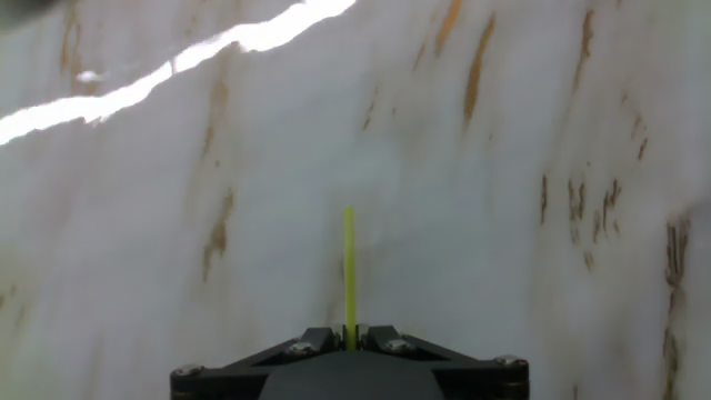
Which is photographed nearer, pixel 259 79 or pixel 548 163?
pixel 548 163

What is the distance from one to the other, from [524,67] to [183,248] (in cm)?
23.6

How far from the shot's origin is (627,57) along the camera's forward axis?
0.992 feet

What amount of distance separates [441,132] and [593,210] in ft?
0.32

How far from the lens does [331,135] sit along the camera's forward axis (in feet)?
1.02

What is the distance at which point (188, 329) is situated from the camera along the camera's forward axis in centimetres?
30.1

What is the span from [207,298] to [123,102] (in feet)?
0.45

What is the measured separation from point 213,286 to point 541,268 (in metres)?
0.19

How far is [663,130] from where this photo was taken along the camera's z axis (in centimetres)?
29.5

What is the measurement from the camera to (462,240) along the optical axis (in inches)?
11.63

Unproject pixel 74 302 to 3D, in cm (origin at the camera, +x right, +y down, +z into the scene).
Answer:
(-17.3, 6.6, 30.8)

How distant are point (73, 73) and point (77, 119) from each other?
31 mm

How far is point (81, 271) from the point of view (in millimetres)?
310

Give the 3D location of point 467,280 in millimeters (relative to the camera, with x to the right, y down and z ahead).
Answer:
(63, 50, 292)

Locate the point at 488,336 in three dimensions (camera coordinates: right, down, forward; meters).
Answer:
(0.074, 0.080, 0.287)

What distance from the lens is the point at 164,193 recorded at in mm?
313

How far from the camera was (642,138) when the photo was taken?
0.29 meters

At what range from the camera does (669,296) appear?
0.926 ft

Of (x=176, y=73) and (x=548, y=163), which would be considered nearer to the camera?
(x=548, y=163)

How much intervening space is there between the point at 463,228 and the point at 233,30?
0.19 meters
